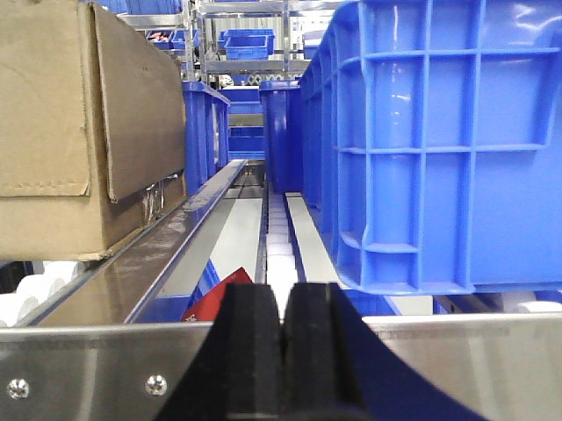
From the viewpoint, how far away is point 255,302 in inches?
3.98

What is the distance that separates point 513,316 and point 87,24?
33.3 cm

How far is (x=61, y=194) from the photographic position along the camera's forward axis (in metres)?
0.33

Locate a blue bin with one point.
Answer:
(439,149)

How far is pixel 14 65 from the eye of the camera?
31.7cm

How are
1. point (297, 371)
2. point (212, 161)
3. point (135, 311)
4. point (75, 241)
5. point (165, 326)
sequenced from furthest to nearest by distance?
point (212, 161) → point (75, 241) → point (135, 311) → point (165, 326) → point (297, 371)

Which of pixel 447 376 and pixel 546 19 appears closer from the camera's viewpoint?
pixel 447 376

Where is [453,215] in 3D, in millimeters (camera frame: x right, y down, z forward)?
(99, 11, 250)

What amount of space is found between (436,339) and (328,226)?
0.606ft

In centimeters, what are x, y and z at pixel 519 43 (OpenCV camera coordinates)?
(12.6, -8.1, 23.1)

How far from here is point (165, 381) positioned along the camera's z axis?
18.9 cm

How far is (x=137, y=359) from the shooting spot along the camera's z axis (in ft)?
0.62

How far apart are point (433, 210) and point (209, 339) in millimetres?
191

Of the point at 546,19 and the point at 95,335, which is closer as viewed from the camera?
the point at 95,335

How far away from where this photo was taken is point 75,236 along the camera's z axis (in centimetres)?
34.4

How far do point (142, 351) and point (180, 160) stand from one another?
448mm

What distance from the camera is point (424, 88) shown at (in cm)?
23.3

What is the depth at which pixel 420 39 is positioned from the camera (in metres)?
0.23
